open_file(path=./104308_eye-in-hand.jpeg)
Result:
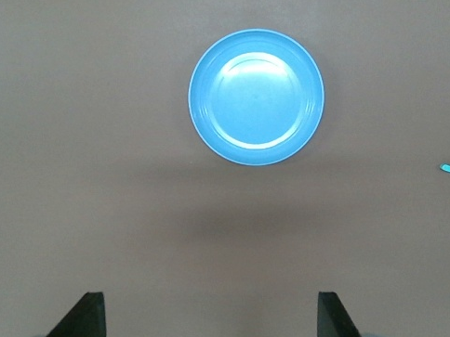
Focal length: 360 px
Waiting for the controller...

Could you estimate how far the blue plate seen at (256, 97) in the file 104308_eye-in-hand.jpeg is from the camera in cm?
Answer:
54.0
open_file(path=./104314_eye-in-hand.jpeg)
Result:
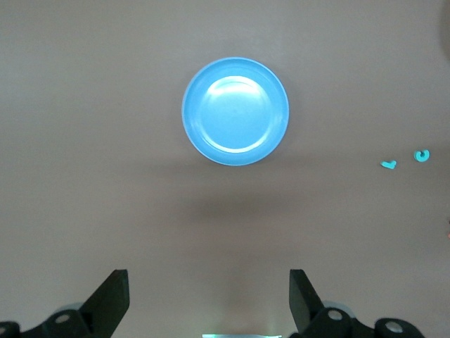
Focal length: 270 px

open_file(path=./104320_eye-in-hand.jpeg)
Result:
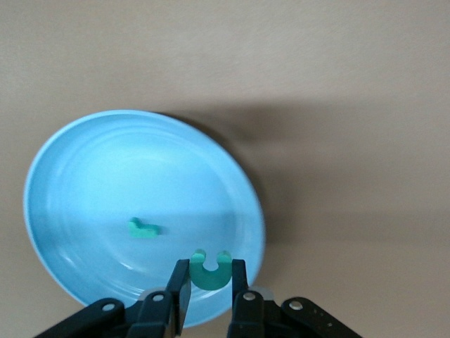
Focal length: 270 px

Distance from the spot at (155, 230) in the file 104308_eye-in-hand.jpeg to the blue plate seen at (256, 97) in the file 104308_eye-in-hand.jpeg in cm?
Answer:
27.4
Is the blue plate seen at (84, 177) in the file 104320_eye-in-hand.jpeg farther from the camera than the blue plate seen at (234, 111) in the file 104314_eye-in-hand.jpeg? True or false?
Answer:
False.
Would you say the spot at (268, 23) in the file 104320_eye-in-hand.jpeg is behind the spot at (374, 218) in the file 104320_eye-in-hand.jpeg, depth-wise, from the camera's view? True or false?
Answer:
False.
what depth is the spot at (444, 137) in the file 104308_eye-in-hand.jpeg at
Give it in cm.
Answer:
53.6
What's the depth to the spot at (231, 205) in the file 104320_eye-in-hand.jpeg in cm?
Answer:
22.0
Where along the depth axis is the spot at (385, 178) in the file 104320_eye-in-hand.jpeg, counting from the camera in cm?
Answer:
21.2
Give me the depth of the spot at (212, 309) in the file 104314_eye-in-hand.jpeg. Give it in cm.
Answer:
63.6
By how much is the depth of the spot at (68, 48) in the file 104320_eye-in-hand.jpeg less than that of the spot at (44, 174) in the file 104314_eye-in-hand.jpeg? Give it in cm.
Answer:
36.8
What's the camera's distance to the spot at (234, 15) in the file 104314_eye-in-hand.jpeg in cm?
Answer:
48.5
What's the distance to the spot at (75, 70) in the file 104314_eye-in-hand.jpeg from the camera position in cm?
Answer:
52.0
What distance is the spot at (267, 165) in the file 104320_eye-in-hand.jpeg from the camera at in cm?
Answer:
21.9
